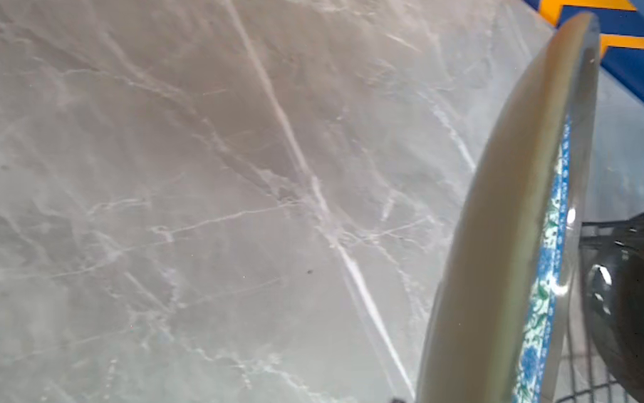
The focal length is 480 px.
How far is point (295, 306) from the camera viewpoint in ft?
0.837

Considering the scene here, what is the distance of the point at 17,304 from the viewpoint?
205 mm

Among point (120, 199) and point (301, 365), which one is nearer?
point (120, 199)

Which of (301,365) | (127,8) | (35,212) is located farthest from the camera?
(301,365)

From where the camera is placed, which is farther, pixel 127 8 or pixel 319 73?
pixel 319 73

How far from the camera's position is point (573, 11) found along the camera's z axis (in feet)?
1.350

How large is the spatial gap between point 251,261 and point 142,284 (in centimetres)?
4.6

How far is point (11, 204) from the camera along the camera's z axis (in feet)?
0.679

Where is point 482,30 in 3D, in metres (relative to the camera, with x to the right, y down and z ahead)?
(0.125, -0.125, 0.349)

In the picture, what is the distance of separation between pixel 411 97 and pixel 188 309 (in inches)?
6.86

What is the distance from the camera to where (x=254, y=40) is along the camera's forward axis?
0.848 ft

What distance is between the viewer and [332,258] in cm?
26.8

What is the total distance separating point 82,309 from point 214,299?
4.9cm

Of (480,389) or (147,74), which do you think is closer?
(480,389)

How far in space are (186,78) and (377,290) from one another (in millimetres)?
144

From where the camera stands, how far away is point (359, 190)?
0.919 feet

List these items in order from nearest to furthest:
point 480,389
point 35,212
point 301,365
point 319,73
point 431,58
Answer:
point 480,389
point 35,212
point 301,365
point 319,73
point 431,58

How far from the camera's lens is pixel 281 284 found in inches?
9.95

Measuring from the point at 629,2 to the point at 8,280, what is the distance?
47.1 cm

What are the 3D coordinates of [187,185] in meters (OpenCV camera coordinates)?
(-0.058, -0.008, 0.236)

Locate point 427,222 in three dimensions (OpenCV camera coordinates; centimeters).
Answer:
(6.9, 1.2, 30.3)

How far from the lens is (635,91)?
0.507 m

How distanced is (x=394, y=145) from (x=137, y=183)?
0.465ft
